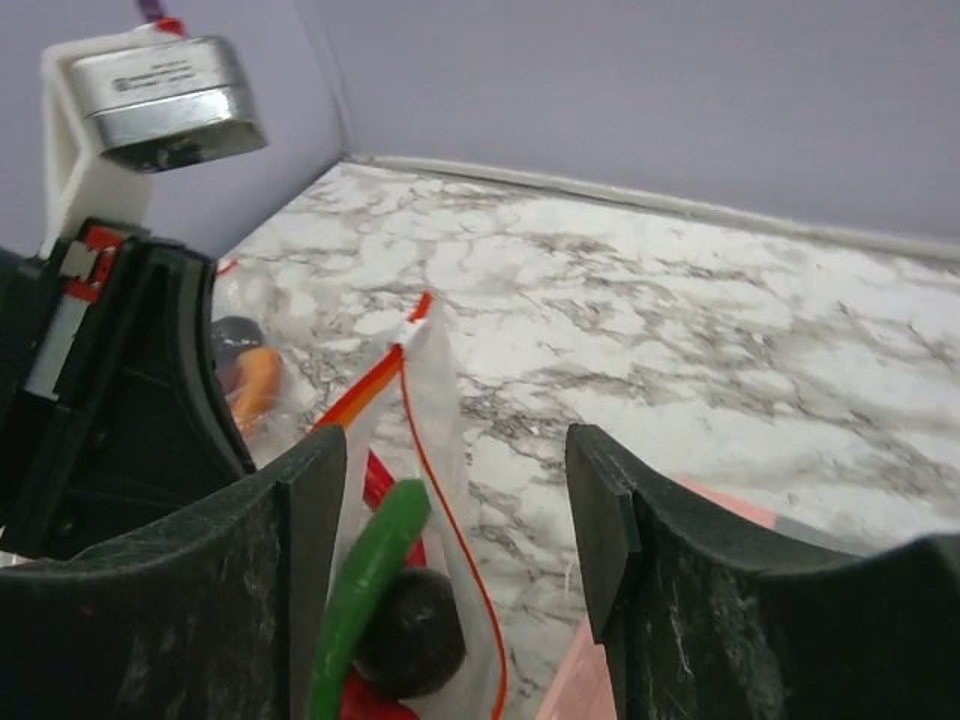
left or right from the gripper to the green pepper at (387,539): Left.
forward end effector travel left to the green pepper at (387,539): 4 centimetres.
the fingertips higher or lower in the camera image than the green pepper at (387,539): Higher.
